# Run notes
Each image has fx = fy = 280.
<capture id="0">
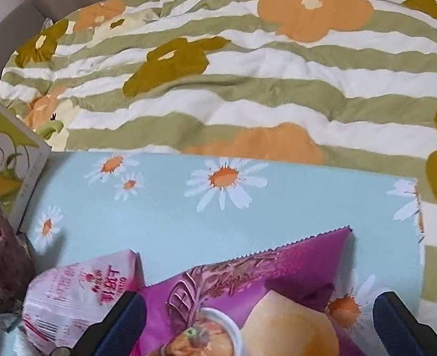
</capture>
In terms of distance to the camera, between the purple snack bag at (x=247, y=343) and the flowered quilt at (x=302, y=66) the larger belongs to the flowered quilt.
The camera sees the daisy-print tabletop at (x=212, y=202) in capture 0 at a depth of 20.0 cm.
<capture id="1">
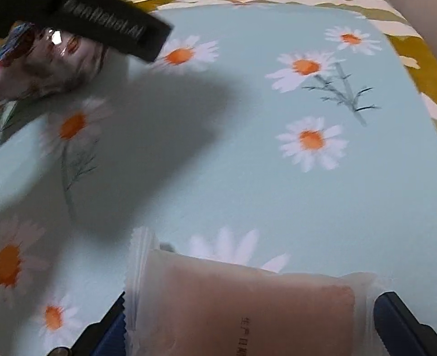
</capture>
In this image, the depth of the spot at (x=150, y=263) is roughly 10.9 cm.
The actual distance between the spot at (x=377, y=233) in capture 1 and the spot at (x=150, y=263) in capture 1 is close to 10.8 cm.
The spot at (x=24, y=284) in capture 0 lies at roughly 19.7 cm from the camera.
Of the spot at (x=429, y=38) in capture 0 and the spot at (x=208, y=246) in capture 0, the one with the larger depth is the spot at (x=429, y=38) in capture 0.
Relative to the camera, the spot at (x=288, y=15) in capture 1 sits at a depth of 23.9 cm.
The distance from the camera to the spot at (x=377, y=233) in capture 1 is 12.0 cm.
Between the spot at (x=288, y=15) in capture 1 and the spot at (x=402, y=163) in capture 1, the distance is 18.9 cm.
